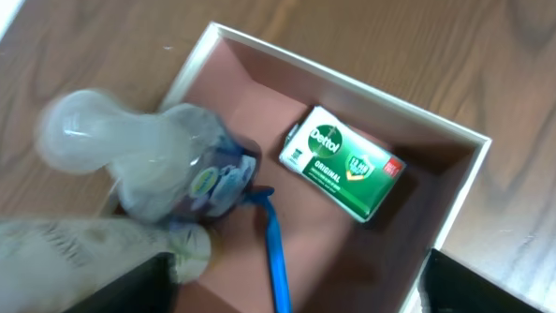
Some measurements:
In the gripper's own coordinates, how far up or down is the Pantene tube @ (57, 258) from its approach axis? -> Go 2.3 cm down.
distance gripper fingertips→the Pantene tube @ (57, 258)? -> Around 10.6 cm, I'd say.
